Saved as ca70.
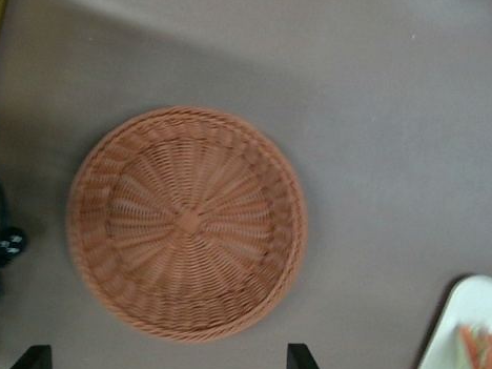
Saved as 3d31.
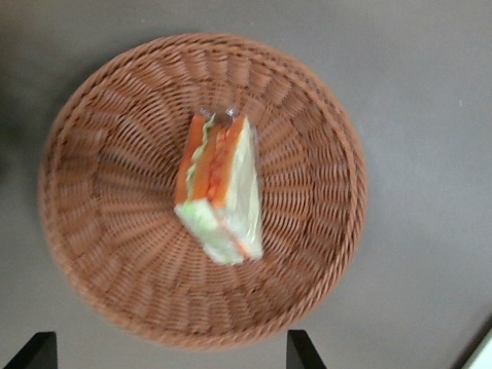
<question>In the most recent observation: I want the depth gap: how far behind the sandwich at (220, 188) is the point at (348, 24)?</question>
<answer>around 10.3 centimeters</answer>
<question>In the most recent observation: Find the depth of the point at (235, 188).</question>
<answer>around 29.2 centimeters</answer>
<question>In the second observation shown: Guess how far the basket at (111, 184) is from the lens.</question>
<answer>around 38.4 centimeters</answer>
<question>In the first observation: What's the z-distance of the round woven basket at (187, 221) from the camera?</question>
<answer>around 53.4 centimeters</answer>
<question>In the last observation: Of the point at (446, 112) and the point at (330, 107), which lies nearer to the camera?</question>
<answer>the point at (330, 107)</answer>
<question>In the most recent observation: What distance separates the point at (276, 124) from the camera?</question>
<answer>around 38.5 centimeters</answer>
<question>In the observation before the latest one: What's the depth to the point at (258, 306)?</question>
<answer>around 51.1 centimeters</answer>
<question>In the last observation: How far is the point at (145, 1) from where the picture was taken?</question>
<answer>around 36.2 centimeters</answer>
